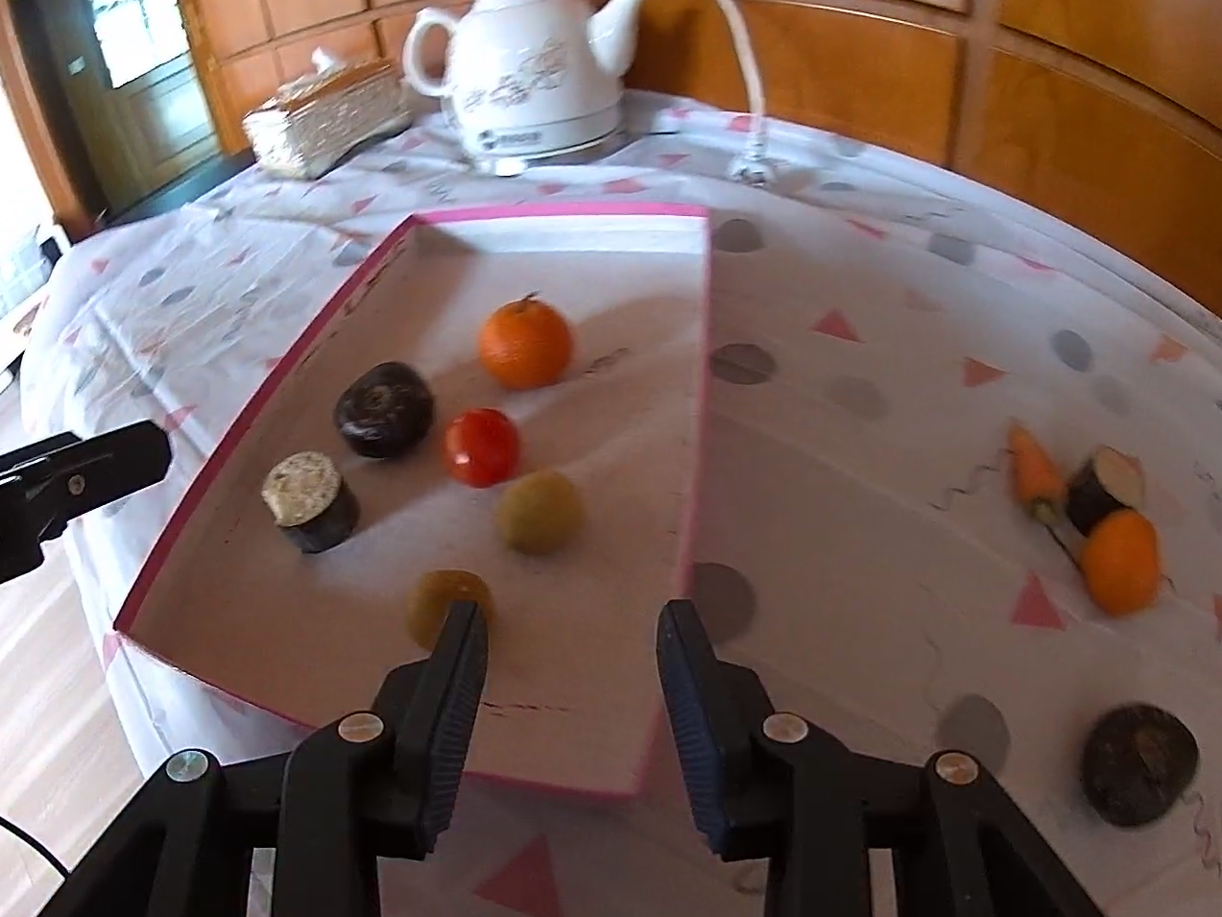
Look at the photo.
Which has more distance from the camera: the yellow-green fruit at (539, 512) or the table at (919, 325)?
the table

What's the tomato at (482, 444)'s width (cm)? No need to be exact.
3 centimetres

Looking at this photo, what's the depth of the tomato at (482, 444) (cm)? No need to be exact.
21 centimetres

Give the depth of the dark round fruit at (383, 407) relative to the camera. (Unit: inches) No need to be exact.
9 inches

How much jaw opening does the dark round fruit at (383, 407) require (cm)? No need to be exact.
4 centimetres

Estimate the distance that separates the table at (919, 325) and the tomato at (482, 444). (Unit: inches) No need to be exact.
9 inches

